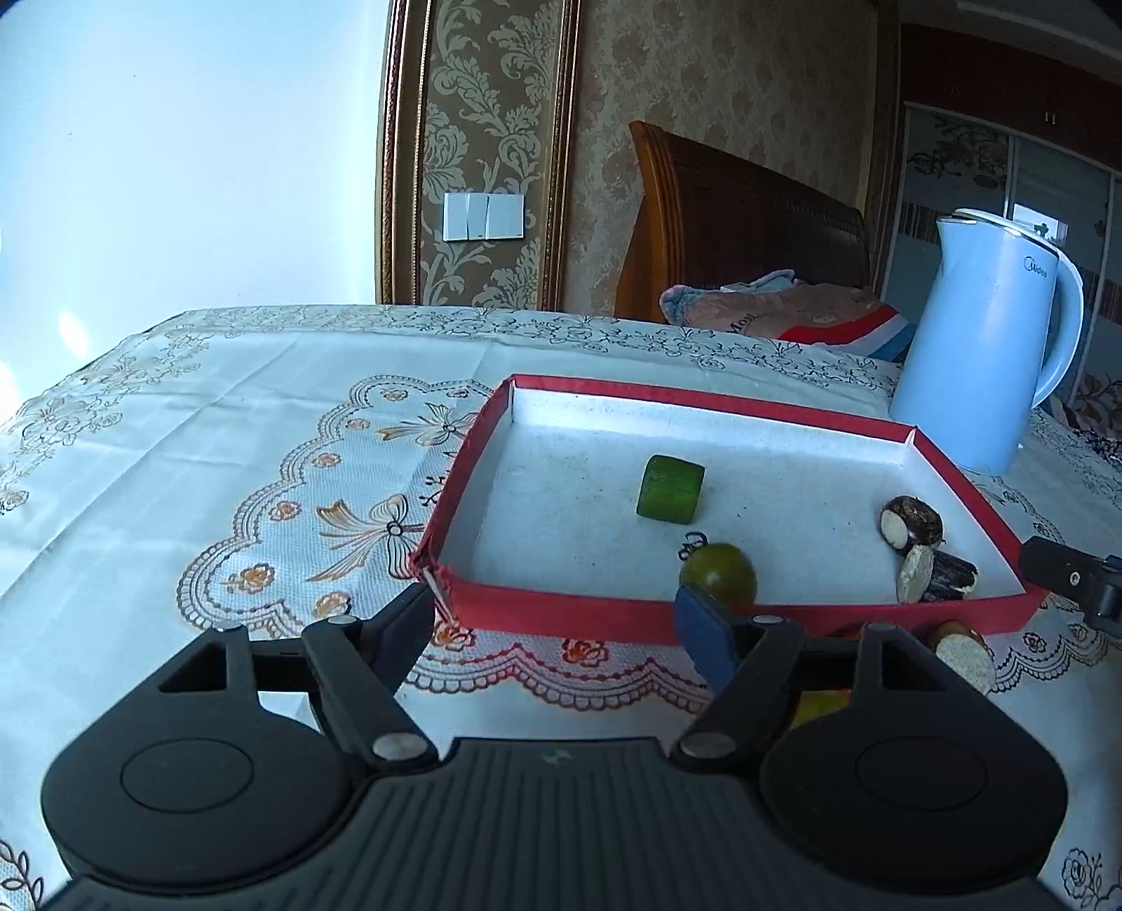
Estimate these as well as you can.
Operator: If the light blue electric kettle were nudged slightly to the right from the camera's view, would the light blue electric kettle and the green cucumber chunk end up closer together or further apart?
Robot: Further apart.
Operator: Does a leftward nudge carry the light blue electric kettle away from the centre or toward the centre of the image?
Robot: Toward the centre.
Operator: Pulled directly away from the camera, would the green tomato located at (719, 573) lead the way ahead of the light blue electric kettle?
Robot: No.
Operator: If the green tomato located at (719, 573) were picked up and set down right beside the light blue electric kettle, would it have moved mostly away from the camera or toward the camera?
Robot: Away from the camera.
